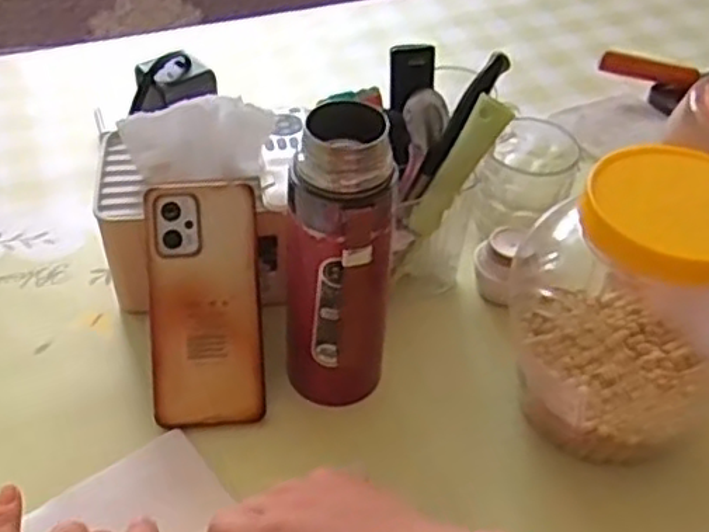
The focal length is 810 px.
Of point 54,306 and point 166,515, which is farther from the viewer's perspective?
point 54,306

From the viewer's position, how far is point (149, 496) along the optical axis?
0.493 m

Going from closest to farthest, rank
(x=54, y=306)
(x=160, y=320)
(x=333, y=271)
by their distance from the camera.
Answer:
(x=333, y=271), (x=160, y=320), (x=54, y=306)

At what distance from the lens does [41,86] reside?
2.886ft

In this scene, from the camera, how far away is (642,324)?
57.5 cm

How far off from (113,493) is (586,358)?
31.8cm

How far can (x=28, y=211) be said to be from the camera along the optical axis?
0.697m

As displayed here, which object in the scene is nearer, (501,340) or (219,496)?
(219,496)

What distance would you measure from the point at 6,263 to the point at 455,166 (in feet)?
1.232

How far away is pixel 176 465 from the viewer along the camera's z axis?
20.31 inches

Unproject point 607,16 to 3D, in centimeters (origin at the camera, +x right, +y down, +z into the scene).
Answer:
(30.6, -30.3, 99.8)

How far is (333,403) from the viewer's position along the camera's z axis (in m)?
0.551

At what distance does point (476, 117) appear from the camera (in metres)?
0.578

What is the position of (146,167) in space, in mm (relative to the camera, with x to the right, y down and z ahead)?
(-155, -73, 590)

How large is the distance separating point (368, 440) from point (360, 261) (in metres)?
0.150

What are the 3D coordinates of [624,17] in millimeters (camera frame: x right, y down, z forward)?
(325, -301, 996)

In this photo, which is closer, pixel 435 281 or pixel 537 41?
pixel 435 281

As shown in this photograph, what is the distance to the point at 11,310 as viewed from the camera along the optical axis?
2.014ft

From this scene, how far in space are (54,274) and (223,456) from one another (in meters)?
0.226

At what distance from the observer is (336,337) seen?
512 mm

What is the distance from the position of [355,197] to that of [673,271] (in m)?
0.170

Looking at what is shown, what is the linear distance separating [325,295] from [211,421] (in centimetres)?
13.1

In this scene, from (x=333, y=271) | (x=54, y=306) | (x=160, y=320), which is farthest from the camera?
(x=54, y=306)
